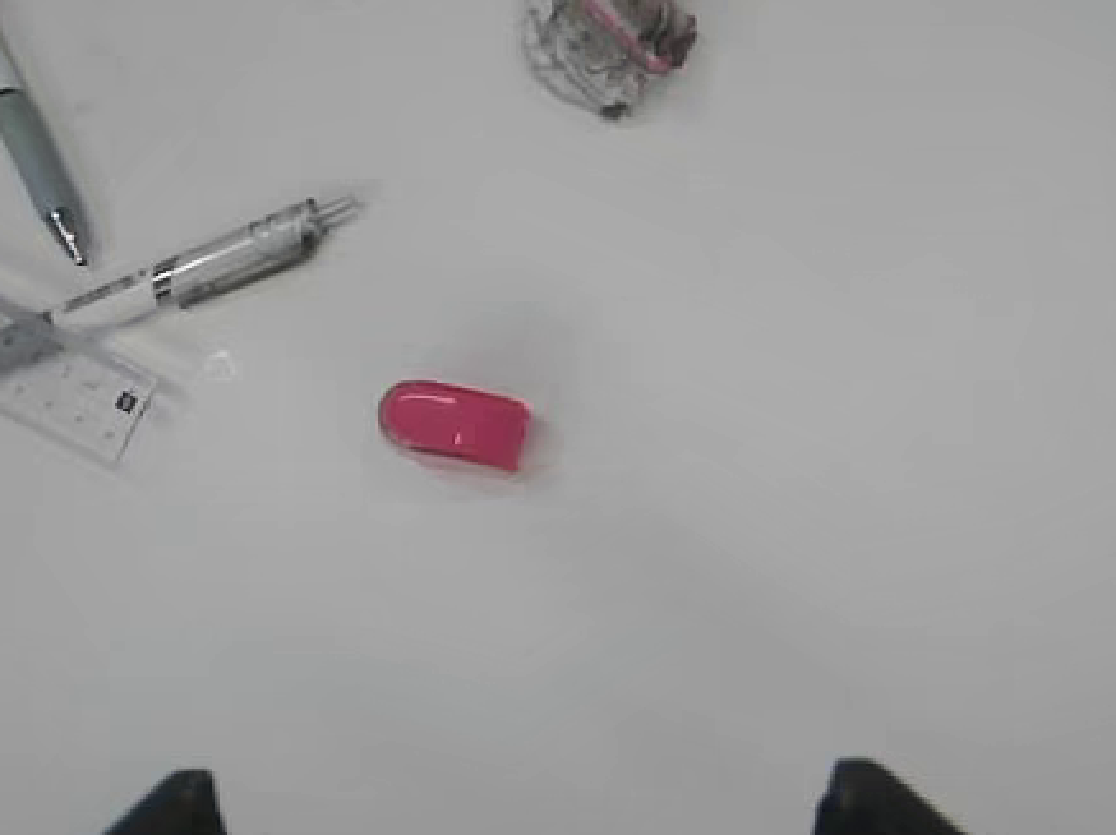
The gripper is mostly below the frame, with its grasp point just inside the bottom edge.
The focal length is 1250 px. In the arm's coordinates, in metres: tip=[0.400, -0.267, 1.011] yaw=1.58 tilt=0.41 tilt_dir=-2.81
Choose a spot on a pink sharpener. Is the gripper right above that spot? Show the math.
Pink sharpener: at (458, 422)
Where the gripper would land: (607, 603)
Error right in the image ≈ -0.037 m
Error up in the image ≈ 0.049 m
Image right, in the arm's axes = (cos(yaw), sin(yaw)) = (cos(1.58), sin(1.58)) = (-0.009, 1.000)
Image up, in the arm's axes = (-sin(yaw), cos(yaw)) = (-1.000, -0.009)
Move = error right × image right + error up × image up = -0.037 × (-0.009, 1.000) + 0.049 × (-1.000, -0.009) = (-0.049, -0.037) m
Target = tip + move = (0.400, -0.267) + (-0.049, -0.037) = (0.351, -0.304) m
Distance to move = √((-0.049)² + (-0.037)²) = 0.061 m
Lined up (within 0.02 m)? 0.061 ≥ 0.02, so no
